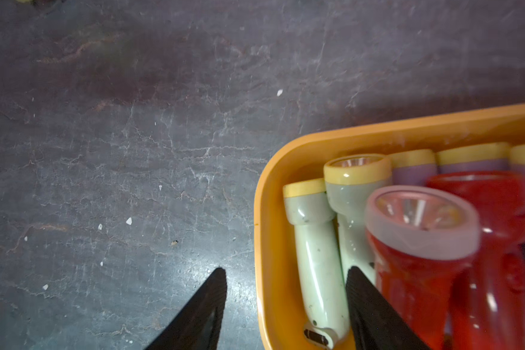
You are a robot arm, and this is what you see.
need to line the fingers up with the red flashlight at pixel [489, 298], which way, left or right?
right
